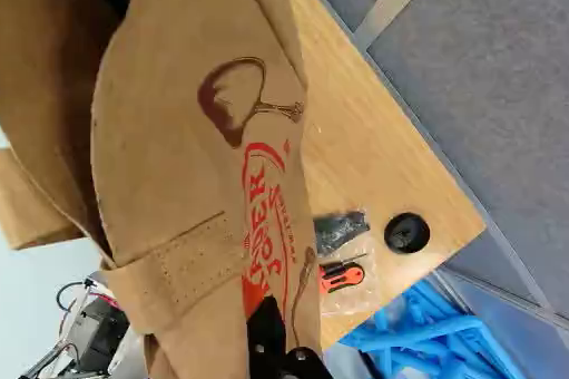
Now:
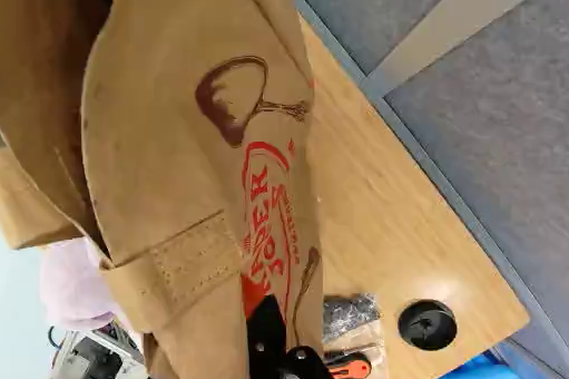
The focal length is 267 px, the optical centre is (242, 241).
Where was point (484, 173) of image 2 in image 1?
[443, 99]
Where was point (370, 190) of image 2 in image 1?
[359, 121]
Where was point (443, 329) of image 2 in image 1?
[419, 235]
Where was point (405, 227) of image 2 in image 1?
[387, 152]
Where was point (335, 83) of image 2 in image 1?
[331, 34]
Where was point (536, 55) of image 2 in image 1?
out of view
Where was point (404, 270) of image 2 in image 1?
[387, 188]
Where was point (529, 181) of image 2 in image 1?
[473, 94]
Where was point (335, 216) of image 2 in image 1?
[333, 144]
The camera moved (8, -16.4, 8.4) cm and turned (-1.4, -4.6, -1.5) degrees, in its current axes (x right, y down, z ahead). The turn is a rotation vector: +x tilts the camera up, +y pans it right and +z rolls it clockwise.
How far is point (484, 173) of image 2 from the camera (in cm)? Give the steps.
Match in image 1: (443, 99)
Lens distortion: small
Corrected for the turn = (443, 99) rotated by (1.4, 4.6, 1.5) degrees = (486, 86)
Parallax in y = 86 − 173 = -87 px
Pixels from centre = 86 − 241 = -155 px
Depth = (focal length × move down − pixels from centre × move ahead) ÷ parallax = (267 × (-16.4) − (-155) × 8.4) ÷ (-87) = (-4378.8 − (-1302)) ÷ (-87) = -3076.8 ÷ (-87) = 35.4 cm
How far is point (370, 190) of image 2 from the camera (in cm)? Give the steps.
Match in image 1: (359, 121)
Lens distortion: small
Corrected for the turn = (359, 121) rotated by (1.4, 4.6, 1.5) degrees = (391, 112)
Parallax in y = 112 − 190 = -78 px
Pixels from centre = 112 − 241 = -129 px
Depth = (focal length × move down − pixels from centre × move ahead) ÷ parallax = (267 × (-16.4) − (-129) × 8.4) ÷ (-78) = (-4378.8 − (-1083.6)) ÷ (-78) = -3295.2 ÷ (-78) = 42.2 cm
